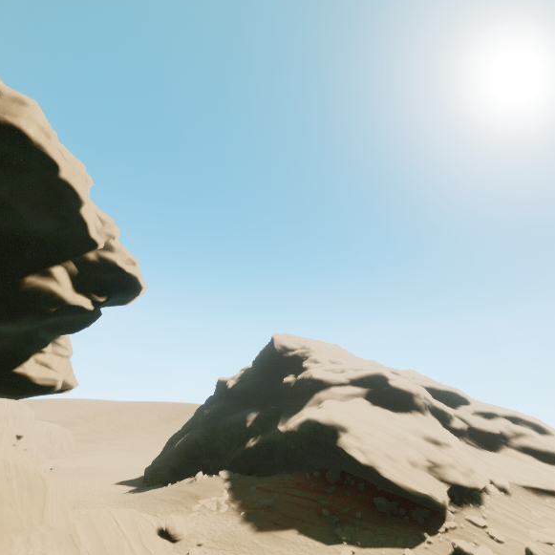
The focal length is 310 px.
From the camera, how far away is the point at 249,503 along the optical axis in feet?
81.7

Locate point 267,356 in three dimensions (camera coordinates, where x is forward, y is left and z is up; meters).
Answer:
(49.86, 1.61, -13.11)

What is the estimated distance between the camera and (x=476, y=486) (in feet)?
75.4

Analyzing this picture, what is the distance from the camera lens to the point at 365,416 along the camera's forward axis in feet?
95.4

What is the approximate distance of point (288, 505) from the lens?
23.3m

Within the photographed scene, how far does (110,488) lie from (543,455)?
48121mm

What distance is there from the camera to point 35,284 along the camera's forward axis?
8449 millimetres

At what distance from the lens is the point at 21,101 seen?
6.08 meters

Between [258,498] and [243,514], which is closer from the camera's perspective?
[243,514]

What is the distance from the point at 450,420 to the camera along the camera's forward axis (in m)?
32.8

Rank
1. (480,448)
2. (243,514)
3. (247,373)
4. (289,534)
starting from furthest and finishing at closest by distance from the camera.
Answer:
(247,373) > (480,448) > (243,514) > (289,534)

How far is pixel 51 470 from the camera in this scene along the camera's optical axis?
5051 cm

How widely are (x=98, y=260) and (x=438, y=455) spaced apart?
28024 millimetres

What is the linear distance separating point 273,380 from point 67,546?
3345 cm

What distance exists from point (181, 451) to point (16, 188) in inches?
1623

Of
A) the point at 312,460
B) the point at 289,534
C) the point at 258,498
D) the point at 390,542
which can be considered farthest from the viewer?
the point at 312,460

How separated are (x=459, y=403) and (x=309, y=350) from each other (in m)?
20.4

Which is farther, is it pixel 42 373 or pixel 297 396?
pixel 297 396

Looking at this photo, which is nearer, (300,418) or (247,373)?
(300,418)

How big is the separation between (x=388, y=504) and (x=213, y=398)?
37054mm

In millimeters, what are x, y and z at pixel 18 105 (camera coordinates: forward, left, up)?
(6042, 5166, 3414)

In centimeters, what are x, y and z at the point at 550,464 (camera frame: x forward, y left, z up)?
(2984, -2639, -1818)

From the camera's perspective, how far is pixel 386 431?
2686 centimetres
